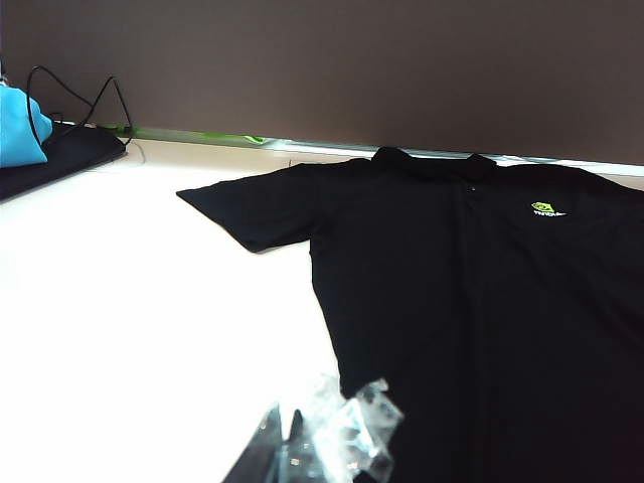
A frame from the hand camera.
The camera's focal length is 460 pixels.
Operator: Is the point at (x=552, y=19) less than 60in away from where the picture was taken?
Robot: Yep
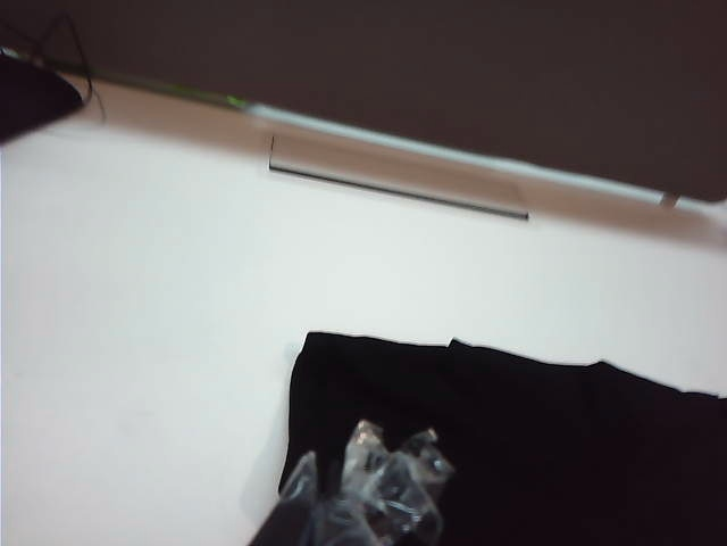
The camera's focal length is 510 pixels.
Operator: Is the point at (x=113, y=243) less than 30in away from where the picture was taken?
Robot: Yep
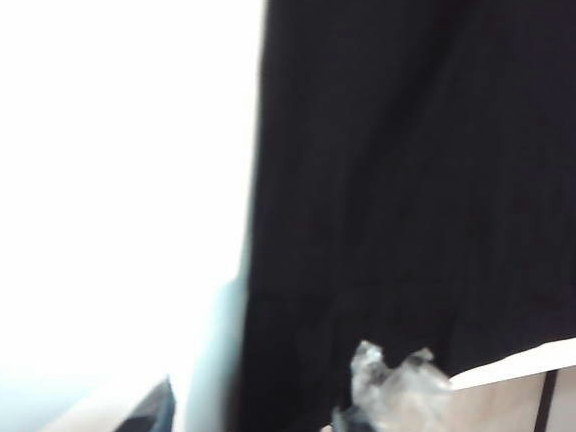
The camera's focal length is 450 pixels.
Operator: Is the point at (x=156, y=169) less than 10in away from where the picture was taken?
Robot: Yep
